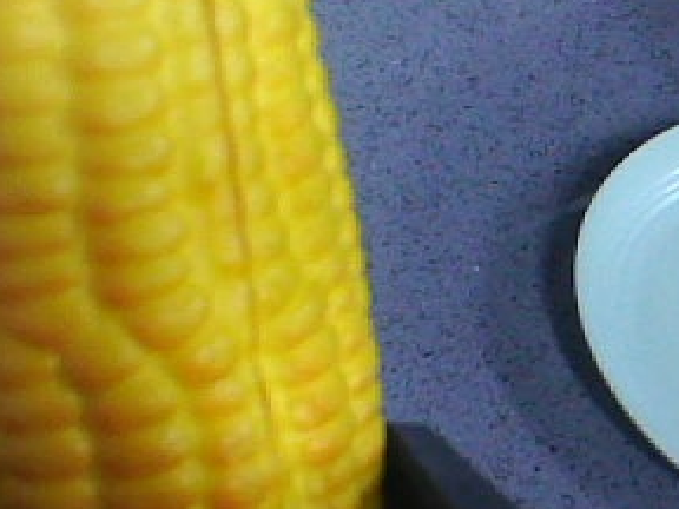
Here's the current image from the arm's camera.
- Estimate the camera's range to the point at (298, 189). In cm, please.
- Around 9.5cm.
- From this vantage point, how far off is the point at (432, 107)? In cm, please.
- Around 55.6cm.
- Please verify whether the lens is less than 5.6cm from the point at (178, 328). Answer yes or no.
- No.
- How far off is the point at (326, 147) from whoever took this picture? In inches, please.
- Around 3.9in.
